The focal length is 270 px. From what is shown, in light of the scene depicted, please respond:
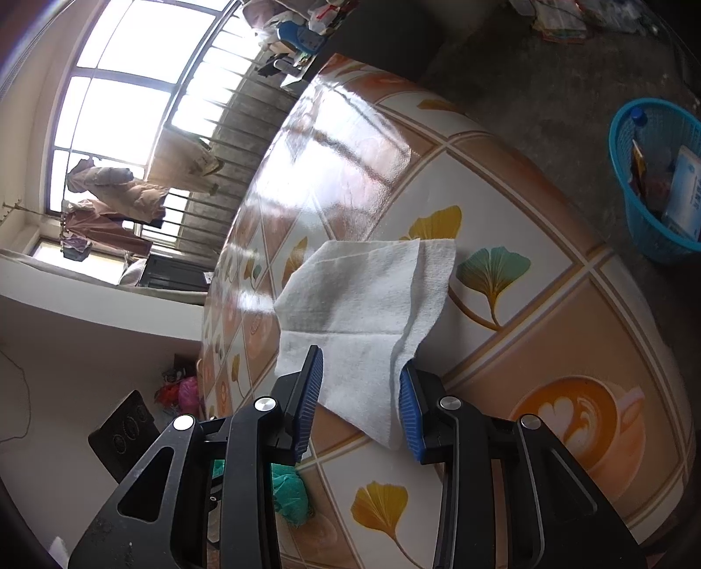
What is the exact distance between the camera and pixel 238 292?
37.3 centimetres

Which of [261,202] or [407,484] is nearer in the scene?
[407,484]

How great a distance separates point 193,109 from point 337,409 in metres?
2.407

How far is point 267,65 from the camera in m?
1.150

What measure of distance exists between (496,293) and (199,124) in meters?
2.441

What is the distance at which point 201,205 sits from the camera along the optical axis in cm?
212.4

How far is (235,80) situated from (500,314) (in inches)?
94.25

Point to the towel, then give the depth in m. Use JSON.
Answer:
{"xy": [364, 307], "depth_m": 0.148}

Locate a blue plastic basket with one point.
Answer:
[657,193]

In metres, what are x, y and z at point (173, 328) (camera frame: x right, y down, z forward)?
(-1.071, 0.234, 1.264)

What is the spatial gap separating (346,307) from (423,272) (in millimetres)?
56

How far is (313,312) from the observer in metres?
0.183

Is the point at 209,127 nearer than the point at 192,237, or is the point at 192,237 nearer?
the point at 209,127

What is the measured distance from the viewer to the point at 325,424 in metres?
0.164

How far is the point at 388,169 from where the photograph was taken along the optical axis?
0.524 ft

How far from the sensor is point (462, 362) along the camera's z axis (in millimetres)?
102

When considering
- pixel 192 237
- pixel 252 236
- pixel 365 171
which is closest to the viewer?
pixel 365 171

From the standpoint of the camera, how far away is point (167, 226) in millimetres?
2074

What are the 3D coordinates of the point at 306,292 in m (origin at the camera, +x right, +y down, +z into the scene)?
(-0.038, 0.003, 0.188)
